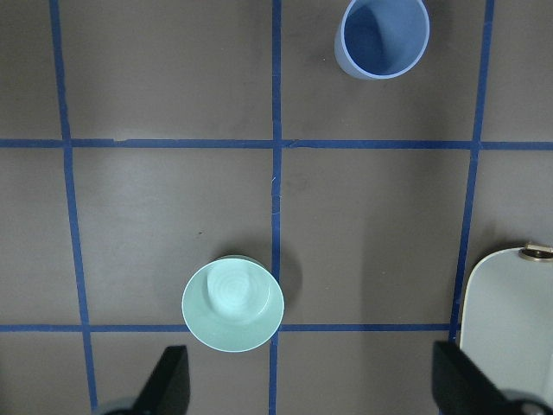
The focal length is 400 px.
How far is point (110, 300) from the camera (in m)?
0.52
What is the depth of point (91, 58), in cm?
45.1
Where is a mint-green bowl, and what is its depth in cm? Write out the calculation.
Pixel: (233, 300)
Edges: (188, 327), (277, 282)
Apparent size = √((277 - 188)² + (327 - 282)²) = 100 px
Real size ≈ 11.9 cm
Depth = focal length · real size / apparent size = 400 · 11.9 / 100 = 47.6 cm
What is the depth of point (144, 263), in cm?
50.7
